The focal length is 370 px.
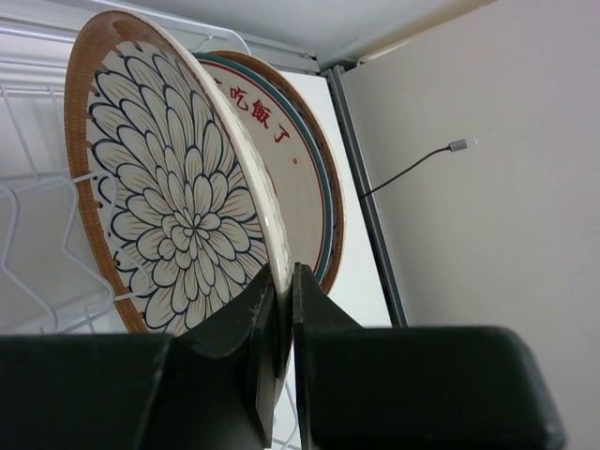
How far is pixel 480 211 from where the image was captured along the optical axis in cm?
81.5

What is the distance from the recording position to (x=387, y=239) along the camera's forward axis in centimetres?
95.0

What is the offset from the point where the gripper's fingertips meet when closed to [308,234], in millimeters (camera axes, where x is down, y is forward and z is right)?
(-13, 79, 10)

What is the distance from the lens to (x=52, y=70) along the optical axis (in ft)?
0.945

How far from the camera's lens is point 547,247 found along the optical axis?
75.7 cm

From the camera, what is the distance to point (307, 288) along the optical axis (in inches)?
4.34

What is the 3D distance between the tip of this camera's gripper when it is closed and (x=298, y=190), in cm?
8.8

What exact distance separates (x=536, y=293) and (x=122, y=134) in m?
0.870

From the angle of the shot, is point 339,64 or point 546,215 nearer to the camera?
point 546,215

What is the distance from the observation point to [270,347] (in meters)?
0.095

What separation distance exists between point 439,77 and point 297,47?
339 millimetres

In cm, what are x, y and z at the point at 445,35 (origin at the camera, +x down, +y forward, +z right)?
(-40.2, 77.0, 30.1)

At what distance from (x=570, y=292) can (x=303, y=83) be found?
2.245 feet

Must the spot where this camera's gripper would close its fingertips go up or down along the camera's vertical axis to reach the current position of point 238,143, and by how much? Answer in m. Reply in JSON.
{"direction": "up", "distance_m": 0.045}

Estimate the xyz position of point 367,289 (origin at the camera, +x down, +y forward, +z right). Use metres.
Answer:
(0.117, 0.673, 0.116)

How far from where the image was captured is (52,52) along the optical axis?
0.953 ft

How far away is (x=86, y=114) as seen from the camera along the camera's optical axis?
0.662 ft

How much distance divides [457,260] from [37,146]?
83.2cm

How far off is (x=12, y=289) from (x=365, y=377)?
29.5 cm

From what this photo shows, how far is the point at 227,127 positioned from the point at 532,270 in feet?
2.795

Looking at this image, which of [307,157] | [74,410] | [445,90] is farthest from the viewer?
[445,90]

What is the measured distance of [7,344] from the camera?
3.3 cm

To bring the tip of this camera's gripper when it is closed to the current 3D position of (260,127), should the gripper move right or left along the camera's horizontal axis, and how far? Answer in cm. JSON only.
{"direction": "left", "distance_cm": 2.0}

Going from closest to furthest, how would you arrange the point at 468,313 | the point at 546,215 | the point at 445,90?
the point at 546,215 < the point at 445,90 < the point at 468,313

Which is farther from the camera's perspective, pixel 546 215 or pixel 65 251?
pixel 546 215

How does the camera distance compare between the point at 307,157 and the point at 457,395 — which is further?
the point at 307,157

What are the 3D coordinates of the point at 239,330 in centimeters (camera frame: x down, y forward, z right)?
(2.3, 8.0, -1.4)
